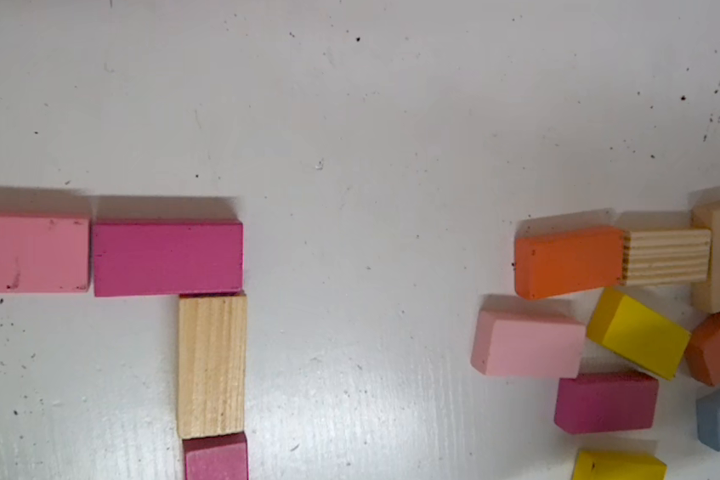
What would you say the width of the wood block located at 212,319 is? No need to be exact.
Answer: Approximately 29 millimetres.
Give me a length estimate for the wood block located at 212,319. No need to be exact.
Answer: I make the wood block located at 212,319 about 59 millimetres.
Tell me which of the yellow block located at 632,329 and the wood block located at 212,319 sits nearer to the lens.
Answer: It's the wood block.
